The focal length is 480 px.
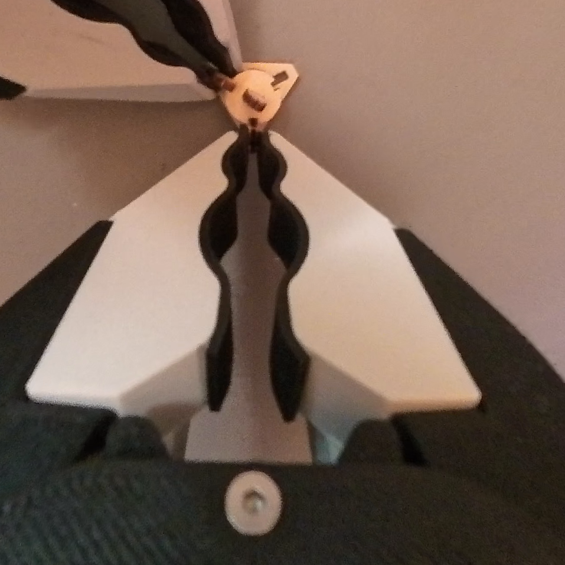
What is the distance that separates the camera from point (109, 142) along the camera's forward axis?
159mm

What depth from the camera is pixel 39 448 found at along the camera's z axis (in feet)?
0.206

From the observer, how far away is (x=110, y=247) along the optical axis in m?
0.087

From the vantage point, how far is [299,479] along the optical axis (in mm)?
58

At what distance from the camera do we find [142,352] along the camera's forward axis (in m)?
0.073

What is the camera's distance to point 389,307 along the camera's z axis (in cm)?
8.1

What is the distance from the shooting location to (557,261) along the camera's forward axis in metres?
0.200

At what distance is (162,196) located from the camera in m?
0.099
